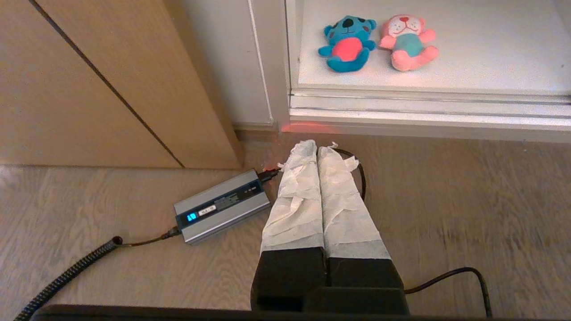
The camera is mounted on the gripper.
In the real scene, pixel (447, 224) and pixel (246, 16) are separated by 66.1 centimetres, point to point.
The distance from the camera to pixel (351, 55) is 77.5 centimetres.
The camera is separated from pixel (447, 224) by 72.1 centimetres.
